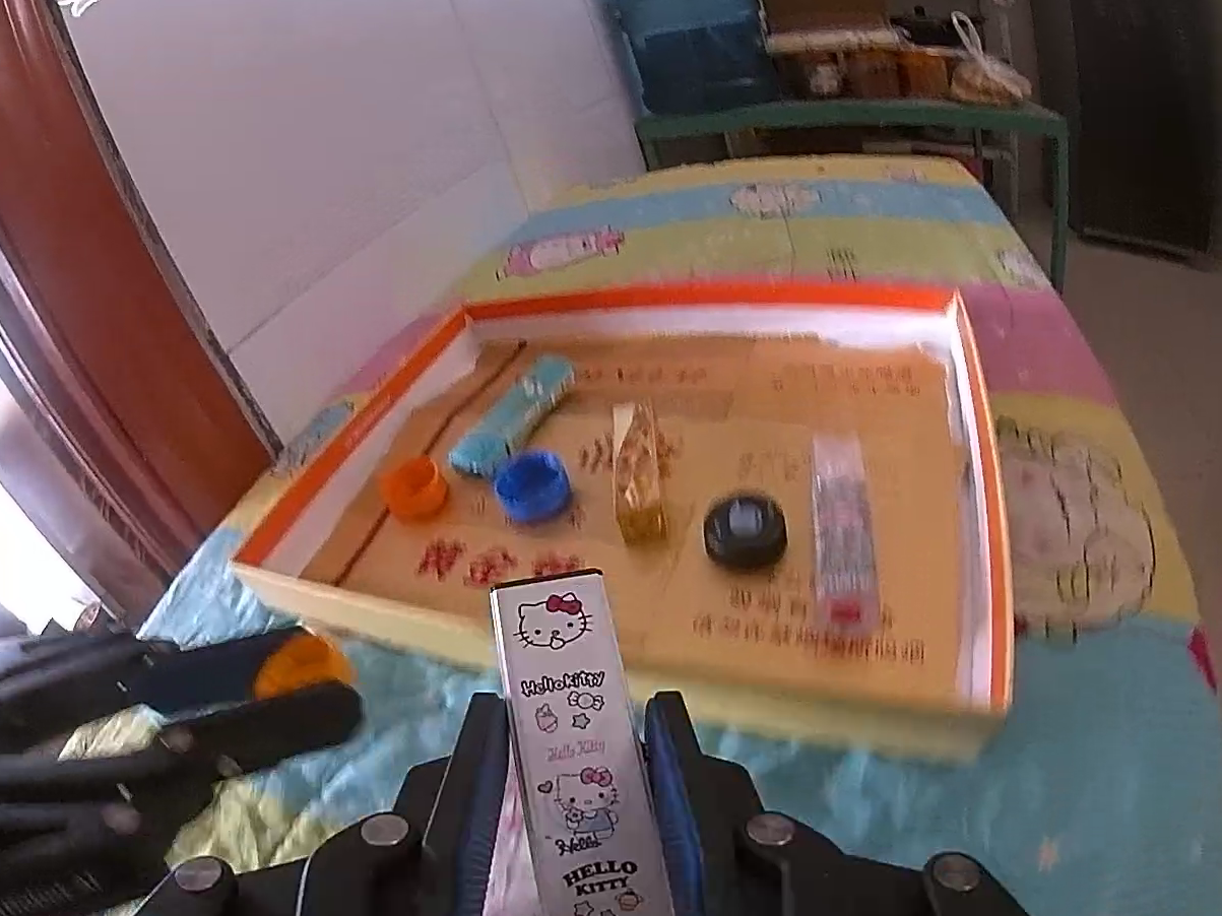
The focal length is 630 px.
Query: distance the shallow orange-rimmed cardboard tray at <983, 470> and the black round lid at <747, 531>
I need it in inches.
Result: 3.6
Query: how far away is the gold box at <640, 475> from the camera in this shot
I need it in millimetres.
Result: 240
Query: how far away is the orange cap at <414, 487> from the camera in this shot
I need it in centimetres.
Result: 29.2
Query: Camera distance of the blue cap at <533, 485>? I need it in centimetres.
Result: 26.5
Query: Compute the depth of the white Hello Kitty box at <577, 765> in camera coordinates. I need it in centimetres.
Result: 10.9
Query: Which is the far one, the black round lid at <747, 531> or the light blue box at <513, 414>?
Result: light blue box
